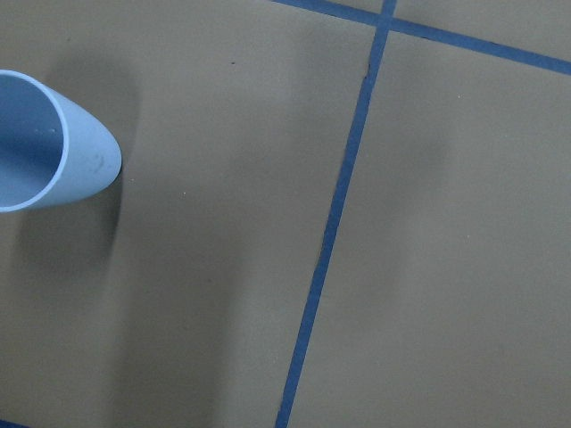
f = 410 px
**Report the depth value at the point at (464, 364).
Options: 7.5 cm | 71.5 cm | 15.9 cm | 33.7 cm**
33.7 cm

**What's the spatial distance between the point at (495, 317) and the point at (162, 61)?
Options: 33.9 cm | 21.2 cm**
33.9 cm

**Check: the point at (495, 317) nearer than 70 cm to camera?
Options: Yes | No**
Yes

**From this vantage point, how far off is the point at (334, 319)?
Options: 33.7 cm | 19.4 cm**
33.7 cm

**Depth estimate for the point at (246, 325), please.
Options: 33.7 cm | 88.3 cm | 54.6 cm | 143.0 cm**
33.7 cm

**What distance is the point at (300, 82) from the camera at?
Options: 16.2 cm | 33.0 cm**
33.0 cm

